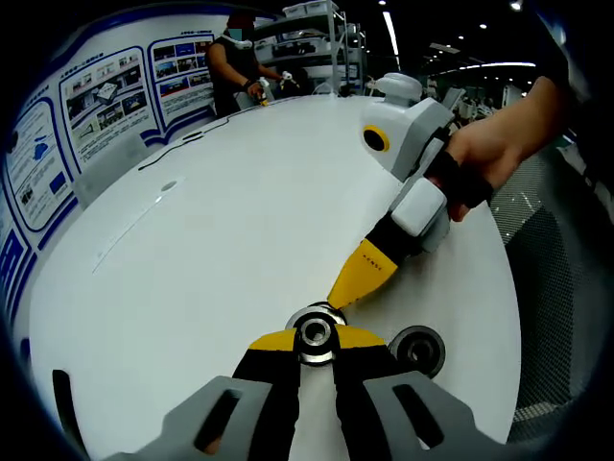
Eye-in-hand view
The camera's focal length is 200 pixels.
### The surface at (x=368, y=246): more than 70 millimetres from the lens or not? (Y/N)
Y

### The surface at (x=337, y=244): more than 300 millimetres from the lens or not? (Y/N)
N

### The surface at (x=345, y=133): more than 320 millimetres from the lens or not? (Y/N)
Y

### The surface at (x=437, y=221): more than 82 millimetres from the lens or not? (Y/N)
Y

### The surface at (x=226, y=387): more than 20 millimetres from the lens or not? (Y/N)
Y

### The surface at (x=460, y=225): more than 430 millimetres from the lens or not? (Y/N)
N

